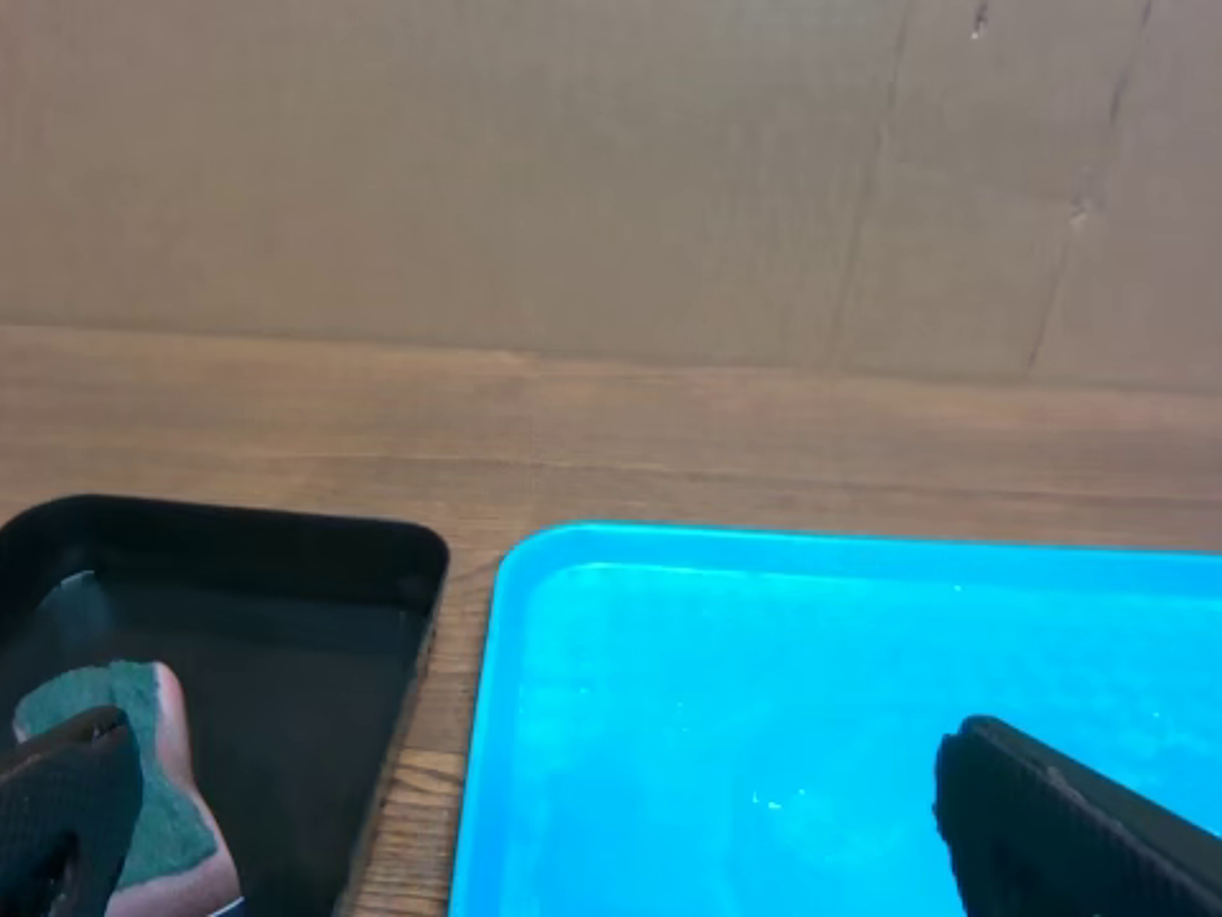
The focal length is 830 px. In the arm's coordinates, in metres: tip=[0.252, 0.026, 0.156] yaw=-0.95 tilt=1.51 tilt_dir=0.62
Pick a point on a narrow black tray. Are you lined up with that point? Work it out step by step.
Narrow black tray: at (235, 561)
Going straight down, the gripper lands: below the image
Error right in the image: about -0.129 m
Error up in the image: about 0.229 m
Image right, in the arm's axes = (cos(yaw), sin(yaw)) = (cos(-0.95), sin(-0.95)) = (0.582, -0.813)
Image up, in the arm's axes = (-sin(yaw), cos(yaw)) = (0.813, 0.582)
Move = error right * image right + error up * image up = -0.129 * (0.582, -0.813) + 0.229 * (0.813, 0.582) = (0.111, 0.238) m
Target = tip + move = (0.252, 0.026) + (0.111, 0.238) = (0.363, 0.264) m
Distance to move = sqrt(0.111^2 + 0.238^2) = 0.263 m
Lined up (within 0.02 m)? 0.263 >= 0.02, so no
